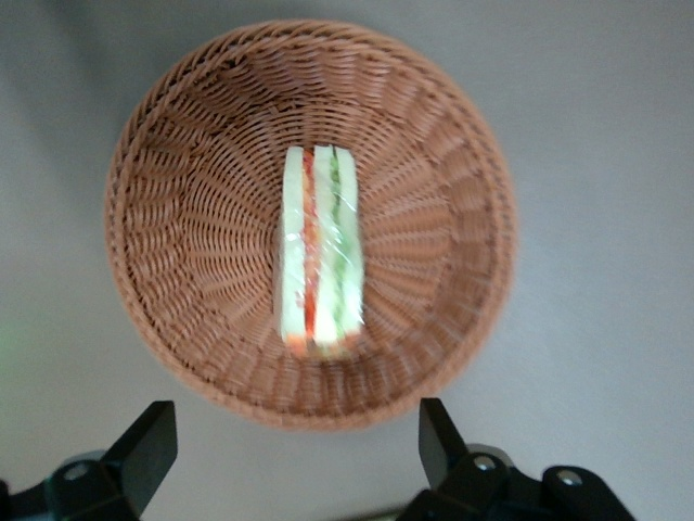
How far into the scene is the sandwich at (319, 255), counting from the camera?
(A) 1.340m (B) 0.768m (C) 0.252m (D) 0.440m
Answer: C
Between the point at (214, 200) and the point at (137, 467), which is further from where the shot was taken?
(A) the point at (137, 467) (B) the point at (214, 200)
Answer: B
Looking at this photo, is the point at (662, 500) or the point at (421, 452) farther from where the picture was taken?
(A) the point at (421, 452) (B) the point at (662, 500)
Answer: B
How far is the point at (545, 253) from where the picture was taken?
(A) 0.712m (B) 0.332m
Answer: B
